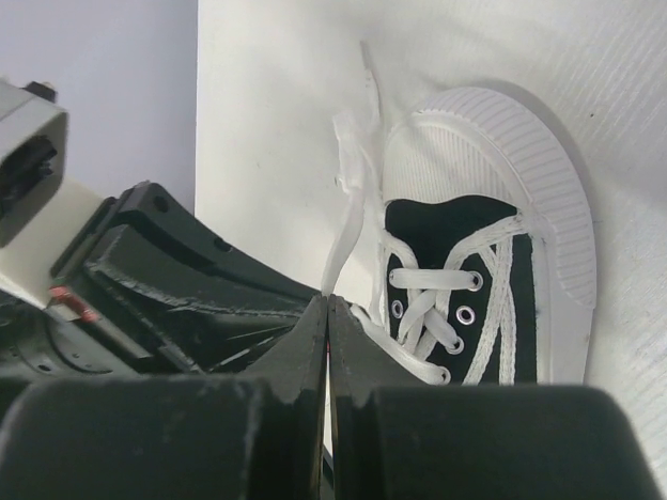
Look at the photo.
[INFO] closest to lens, the spot at pixel (x=163, y=358) or the spot at pixel (x=358, y=331): the spot at pixel (x=358, y=331)
[INFO] closest to lens, the spot at pixel (x=189, y=49) or the spot at pixel (x=493, y=261): the spot at pixel (x=493, y=261)
[INFO] closest to lens, the spot at pixel (x=80, y=141) or the spot at pixel (x=319, y=207): the spot at pixel (x=319, y=207)
[INFO] distance the spot at pixel (x=319, y=207) to the spot at pixel (x=358, y=331): 0.245 m
[INFO] the spot at pixel (x=319, y=186) observed depth: 0.336 m
[INFO] 3D dist the spot at pixel (x=80, y=141) to the spot at pixel (x=319, y=186): 0.401 m
[INFO] the spot at pixel (x=493, y=261)–the spot at pixel (x=189, y=49) distance: 0.531 m
